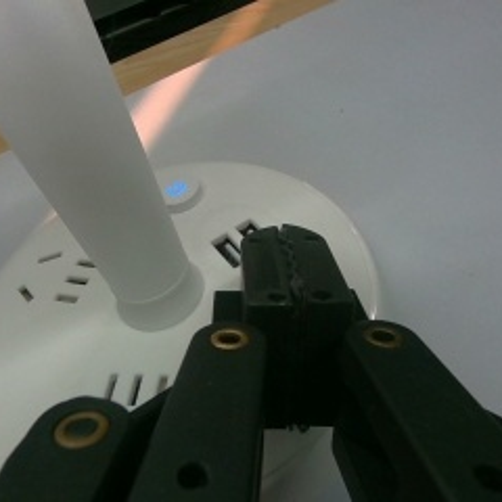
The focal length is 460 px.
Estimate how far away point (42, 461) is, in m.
0.051
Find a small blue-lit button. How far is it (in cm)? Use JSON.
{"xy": [178, 191], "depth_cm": 15.0}
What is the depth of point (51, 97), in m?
0.072
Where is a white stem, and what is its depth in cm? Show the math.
Pixel: (76, 147)
Endpoints: (28, 171), (124, 105)
Apparent size = √((124 - 28)² + (171 - 105)²) = 116 px
Actual size ≈ 2.1 cm
Distance from the camera = focal length · actual size / apparent size = 460 · 2.1 / 116 = 8.3 cm
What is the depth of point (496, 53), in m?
0.222
